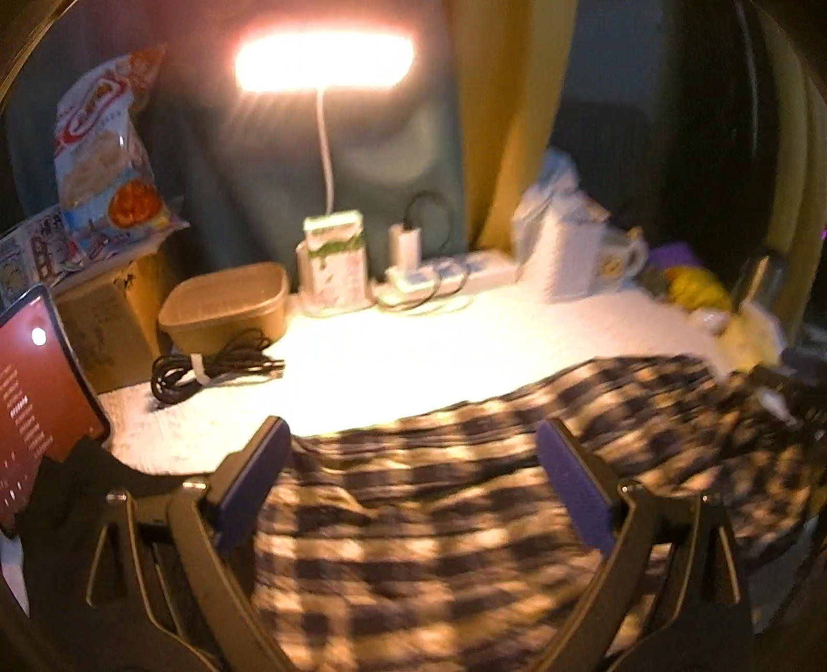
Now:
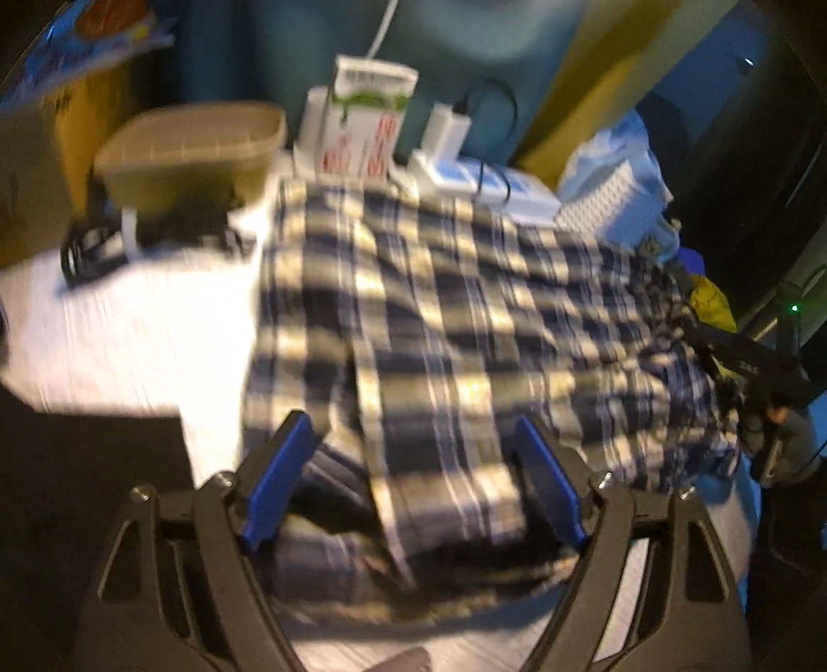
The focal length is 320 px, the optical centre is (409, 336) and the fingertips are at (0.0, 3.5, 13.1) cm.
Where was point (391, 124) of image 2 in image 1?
[356, 258]
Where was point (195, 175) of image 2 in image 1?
[232, 323]
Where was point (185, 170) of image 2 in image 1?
[225, 320]
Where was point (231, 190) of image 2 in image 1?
[260, 331]
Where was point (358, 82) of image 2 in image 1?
[323, 236]
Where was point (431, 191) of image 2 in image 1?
[403, 299]
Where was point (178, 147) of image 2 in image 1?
[216, 304]
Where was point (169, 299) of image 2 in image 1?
[233, 405]
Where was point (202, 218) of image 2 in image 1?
[245, 353]
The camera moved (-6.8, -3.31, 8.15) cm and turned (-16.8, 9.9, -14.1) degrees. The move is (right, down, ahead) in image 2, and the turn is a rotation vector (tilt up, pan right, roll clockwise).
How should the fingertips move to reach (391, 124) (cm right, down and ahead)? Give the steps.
In image 1: (356, 258)
Lens distortion: significant, but it mostly cancels in the depth
Without the rotation = (356, 258) rotated by (16.8, -9.9, 14.1) degrees = (323, 121)
Parallax in x = 323 - 391 = -68 px
Pixels from centre = 323 - 409 = -86 px
Depth = (focal length × move right - pixels from centre × move ahead) / parallax = (320 × (-6.8) - (-86) × 8.15) / (-68) = (-2176 - (-700.9)) / (-68) = -1475.1 / (-68) = 21.7 cm
Right of the camera ≈ -1.5 cm
Down from the camera ≈ -17.0 cm
From the fingertips = (right, down, depth) - fingertips = (-1.5, -17.0, 21.7) - (0.0, 3.5, 13.1) = (-1.5, -20.5, 8.6) cm
Between the fingers? no
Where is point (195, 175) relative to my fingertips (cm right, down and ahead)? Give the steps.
In image 1: (232, 323)
Lens distortion: too large to triangulate
Estimated depth ≈ 16.1 cm
Right of the camera ≈ -14.6 cm
Down from the camera ≈ -10.9 cm
From the fingertips = (right, down, depth) - fingertips = (-14.6, -10.9, 16.1) - (0.0, 3.5, 13.1) = (-14.6, -14.4, 3.0) cm
Between the fingers? no
